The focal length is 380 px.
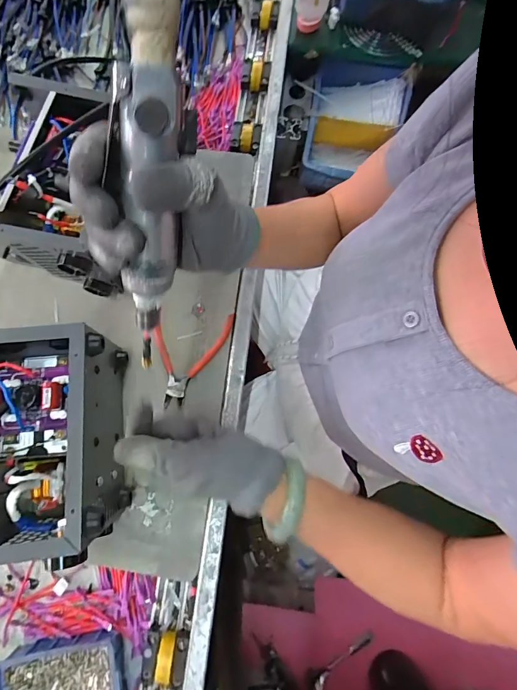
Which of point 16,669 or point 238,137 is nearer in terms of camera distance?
point 16,669

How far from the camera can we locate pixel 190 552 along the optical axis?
479mm

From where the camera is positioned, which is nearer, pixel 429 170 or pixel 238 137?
pixel 429 170

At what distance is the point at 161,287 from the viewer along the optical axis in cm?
26.4

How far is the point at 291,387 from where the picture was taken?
56.2cm

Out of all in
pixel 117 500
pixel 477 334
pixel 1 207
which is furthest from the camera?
pixel 117 500

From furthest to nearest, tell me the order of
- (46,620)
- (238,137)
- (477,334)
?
1. (238,137)
2. (46,620)
3. (477,334)

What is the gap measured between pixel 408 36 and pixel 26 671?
1.073 meters

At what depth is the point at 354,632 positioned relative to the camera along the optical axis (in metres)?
0.860

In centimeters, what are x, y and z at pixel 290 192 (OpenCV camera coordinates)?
(6.0, -32.6, 78.3)

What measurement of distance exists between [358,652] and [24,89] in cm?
111.3

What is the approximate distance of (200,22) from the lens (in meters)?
0.676

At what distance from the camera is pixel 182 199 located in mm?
210

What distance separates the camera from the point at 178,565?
0.475m

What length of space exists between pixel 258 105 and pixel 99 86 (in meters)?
0.322

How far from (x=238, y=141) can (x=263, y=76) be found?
153 millimetres

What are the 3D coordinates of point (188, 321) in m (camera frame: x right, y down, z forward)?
(-0.105, -0.039, 0.531)

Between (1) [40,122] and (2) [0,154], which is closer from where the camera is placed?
(1) [40,122]

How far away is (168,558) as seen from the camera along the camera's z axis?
0.477 m

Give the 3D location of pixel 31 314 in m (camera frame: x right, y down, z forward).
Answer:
(-0.334, -0.047, 0.511)

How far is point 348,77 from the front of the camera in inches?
27.05

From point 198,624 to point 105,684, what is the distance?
14.3cm

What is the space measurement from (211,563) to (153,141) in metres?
0.462
